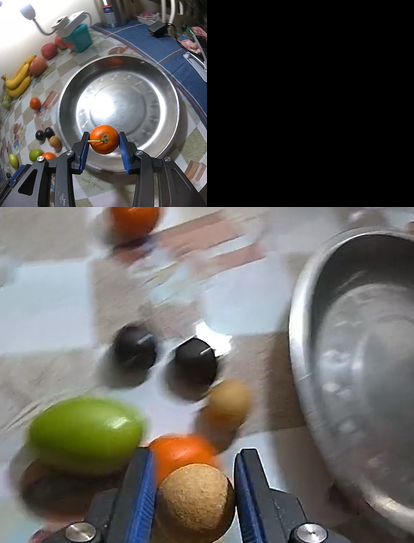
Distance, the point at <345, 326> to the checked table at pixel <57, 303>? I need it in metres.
0.191
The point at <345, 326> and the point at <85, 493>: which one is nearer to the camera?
point at <85, 493>
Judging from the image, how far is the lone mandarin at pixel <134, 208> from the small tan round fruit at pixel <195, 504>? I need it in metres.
0.186
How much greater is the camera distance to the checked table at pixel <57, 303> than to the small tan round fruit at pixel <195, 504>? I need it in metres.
0.110
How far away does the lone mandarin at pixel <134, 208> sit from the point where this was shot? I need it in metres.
0.223
